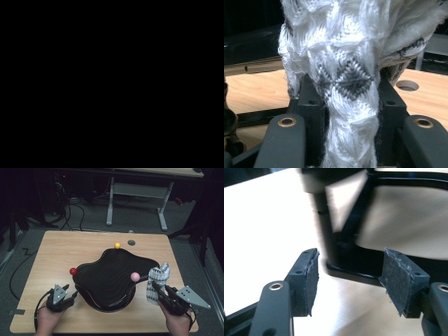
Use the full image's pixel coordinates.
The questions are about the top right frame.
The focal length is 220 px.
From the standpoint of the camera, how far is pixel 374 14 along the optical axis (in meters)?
0.072

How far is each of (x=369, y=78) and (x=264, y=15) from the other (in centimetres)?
159.6

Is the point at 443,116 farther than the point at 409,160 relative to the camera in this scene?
Yes

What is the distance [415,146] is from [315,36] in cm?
4.9

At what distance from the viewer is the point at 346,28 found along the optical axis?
2.87 inches

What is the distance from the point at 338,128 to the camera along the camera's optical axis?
7.3cm

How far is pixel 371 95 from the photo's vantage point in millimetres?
74

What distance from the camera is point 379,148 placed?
85 millimetres

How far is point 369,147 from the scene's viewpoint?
75mm

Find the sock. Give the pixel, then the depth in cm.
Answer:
(352, 60), 7.2 cm

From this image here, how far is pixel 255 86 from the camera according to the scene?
510 mm

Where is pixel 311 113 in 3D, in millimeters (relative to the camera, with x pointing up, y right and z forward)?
(-11, -9, 79)

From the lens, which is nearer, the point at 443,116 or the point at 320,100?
the point at 320,100

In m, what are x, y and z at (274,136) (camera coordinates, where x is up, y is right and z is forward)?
(-0.016, -0.019, 0.066)

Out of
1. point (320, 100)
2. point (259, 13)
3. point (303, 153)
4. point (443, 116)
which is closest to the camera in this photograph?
point (303, 153)

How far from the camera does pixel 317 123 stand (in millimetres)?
79

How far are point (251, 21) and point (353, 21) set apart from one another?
1.558m

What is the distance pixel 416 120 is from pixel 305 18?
5.3 centimetres
